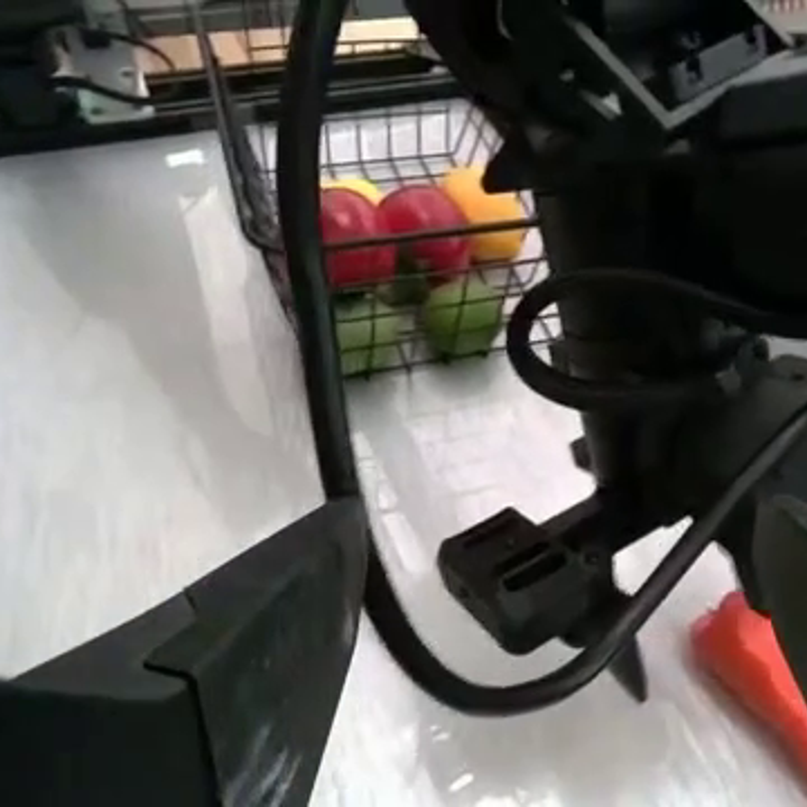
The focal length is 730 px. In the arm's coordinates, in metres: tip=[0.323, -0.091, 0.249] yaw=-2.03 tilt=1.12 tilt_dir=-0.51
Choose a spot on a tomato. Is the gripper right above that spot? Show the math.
Tomato: at (362, 267)
Going straight down, the gripper lands: below the image
Offset right in the image ≈ -0.070 m
Offset up in the image ≈ 0.295 m
Image right, in the arm's axes = (cos(yaw), sin(yaw)) = (cos(-2.03), sin(-2.03)) = (-0.443, -0.896)
Image up, in the arm's axes = (-sin(yaw), cos(yaw)) = (0.896, -0.443)
Move = offset right × image right + offset up × image up = -0.070 × (-0.443, -0.896) + 0.295 × (0.896, -0.443) = (0.295, -0.068) m
Target = tip + move = (0.323, -0.091) + (0.295, -0.068) = (0.618, -0.159) m
Length of the move = √(0.295² + (-0.068)²) = 0.303 m
Lined up (within 0.02 m)? 0.303 ≥ 0.02, so no
